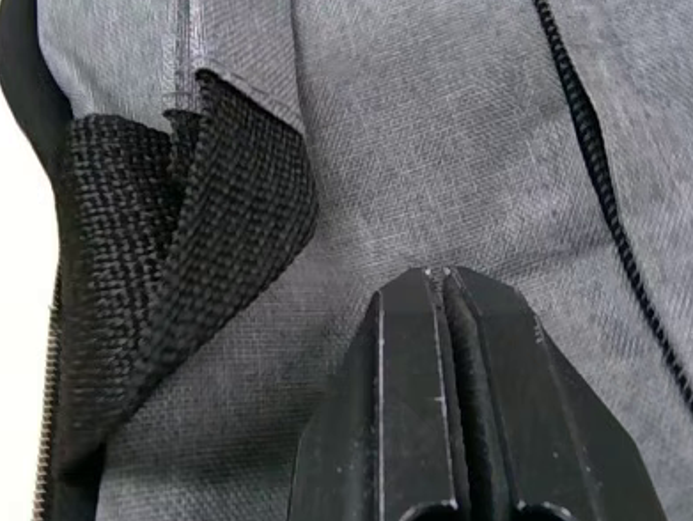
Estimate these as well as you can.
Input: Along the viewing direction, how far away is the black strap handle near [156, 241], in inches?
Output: Around 3.3 inches.
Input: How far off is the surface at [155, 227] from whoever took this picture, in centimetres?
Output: Around 8.6 centimetres.
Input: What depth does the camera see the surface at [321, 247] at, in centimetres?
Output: Around 10.1 centimetres.
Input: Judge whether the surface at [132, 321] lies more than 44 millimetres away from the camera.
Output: Yes.
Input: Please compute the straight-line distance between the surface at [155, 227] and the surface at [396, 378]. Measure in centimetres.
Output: Around 3.6 centimetres.
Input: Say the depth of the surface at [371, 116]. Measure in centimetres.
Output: Around 10.6 centimetres.
